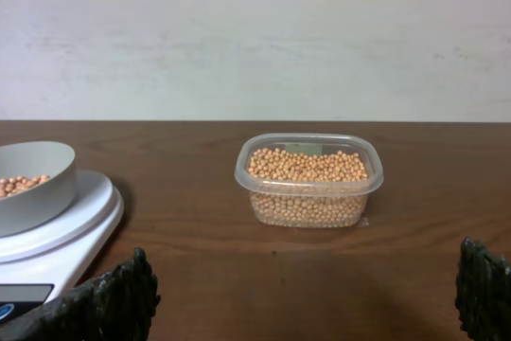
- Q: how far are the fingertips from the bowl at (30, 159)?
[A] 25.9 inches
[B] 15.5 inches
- B
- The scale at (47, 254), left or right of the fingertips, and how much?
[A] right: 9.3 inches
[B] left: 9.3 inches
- B
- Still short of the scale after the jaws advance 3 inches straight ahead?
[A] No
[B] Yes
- B
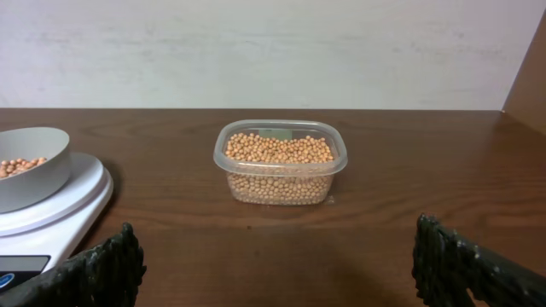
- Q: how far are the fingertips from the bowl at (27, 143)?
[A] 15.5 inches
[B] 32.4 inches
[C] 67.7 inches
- A
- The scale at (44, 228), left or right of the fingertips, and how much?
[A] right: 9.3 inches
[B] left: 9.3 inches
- B
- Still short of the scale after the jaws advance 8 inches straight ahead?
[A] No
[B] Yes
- A
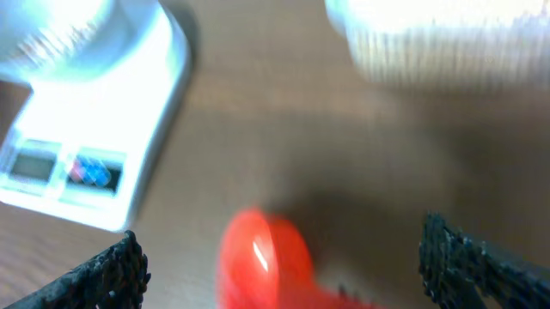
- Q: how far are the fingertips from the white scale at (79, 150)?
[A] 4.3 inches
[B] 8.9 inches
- B
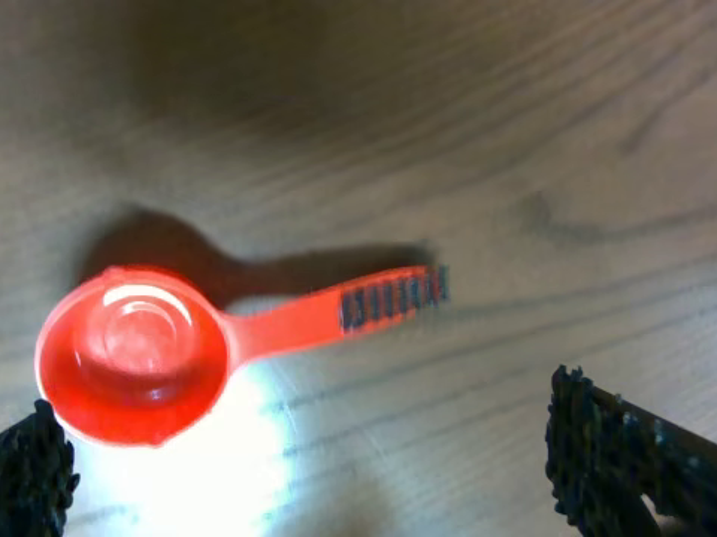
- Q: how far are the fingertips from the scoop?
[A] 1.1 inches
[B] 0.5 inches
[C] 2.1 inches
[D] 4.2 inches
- D
